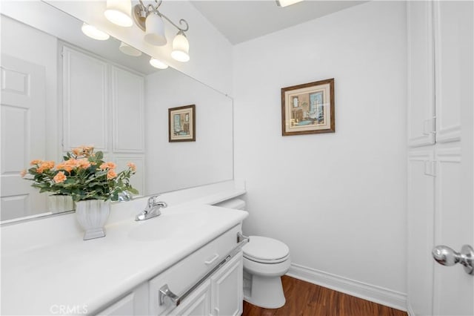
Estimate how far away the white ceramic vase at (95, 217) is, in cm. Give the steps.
Opposite edges: (93, 199), (93, 239)
Physical size ≈ 17.3 cm
Apparent size = 239 - 199 = 40 px
Focal length ≈ 190 px
Distance from the camera = focal length * physical size / apparent size = 190 * 17.3 / 40 = 82.2 cm
